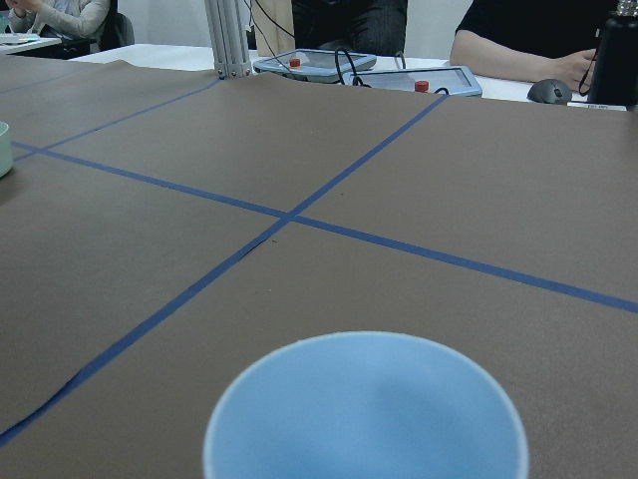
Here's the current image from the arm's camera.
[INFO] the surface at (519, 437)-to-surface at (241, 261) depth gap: 19.4 cm
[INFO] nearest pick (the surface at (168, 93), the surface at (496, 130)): The surface at (496, 130)
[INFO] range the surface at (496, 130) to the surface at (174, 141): 40.3 cm
